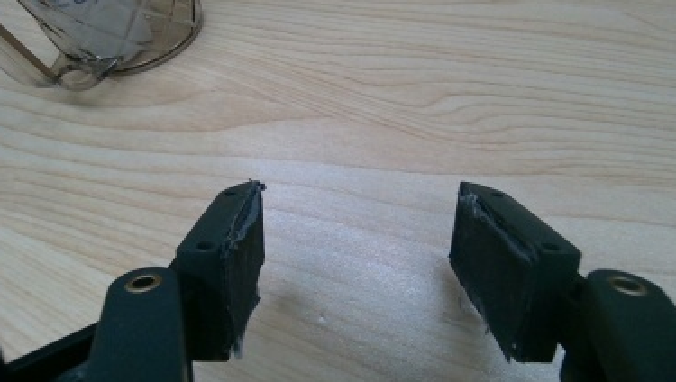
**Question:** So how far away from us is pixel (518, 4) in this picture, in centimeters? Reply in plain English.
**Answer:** Pixel (518, 4) appears at a camera distance of 18.3 centimeters.

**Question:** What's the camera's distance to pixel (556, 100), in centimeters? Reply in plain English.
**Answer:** Pixel (556, 100) lies at roughly 14.7 centimeters from the camera.

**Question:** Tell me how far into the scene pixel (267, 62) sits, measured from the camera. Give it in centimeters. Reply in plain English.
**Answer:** The range from the camera to pixel (267, 62) is 17.6 centimeters.

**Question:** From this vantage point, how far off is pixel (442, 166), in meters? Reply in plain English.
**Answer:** The estimated depth of pixel (442, 166) from the camera is 0.135 meters.

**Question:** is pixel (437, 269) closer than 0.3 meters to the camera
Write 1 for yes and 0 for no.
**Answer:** 1

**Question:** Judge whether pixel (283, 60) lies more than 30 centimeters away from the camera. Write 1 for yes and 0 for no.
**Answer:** 0

